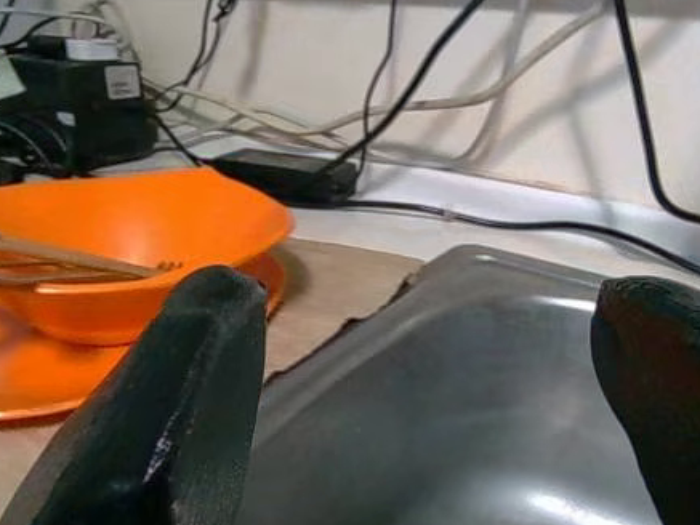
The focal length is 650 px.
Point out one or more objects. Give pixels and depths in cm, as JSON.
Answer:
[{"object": "black box", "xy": [74, 95], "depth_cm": 65.9}]

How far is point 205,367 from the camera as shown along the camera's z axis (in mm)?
71

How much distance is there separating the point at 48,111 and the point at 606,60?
544 mm

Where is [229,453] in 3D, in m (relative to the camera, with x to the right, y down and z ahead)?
(-0.015, 0.024, 0.080)

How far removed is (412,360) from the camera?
38.3 centimetres

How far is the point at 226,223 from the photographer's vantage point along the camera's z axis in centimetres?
40.5

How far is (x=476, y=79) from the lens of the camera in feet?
1.684

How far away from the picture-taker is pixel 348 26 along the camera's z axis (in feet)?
1.877

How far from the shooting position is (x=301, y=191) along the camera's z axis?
577mm

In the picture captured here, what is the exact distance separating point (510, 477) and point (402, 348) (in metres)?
0.145

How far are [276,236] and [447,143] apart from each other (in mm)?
269

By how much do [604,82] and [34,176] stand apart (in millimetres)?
507

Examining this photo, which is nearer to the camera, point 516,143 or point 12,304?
point 12,304

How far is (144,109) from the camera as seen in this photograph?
2.357 ft

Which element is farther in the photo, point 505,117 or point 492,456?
point 505,117

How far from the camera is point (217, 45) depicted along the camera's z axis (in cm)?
67.6

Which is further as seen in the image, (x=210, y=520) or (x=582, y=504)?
(x=582, y=504)

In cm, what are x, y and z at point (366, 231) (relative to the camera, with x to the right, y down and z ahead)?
(1.4, -2.5, 52.1)
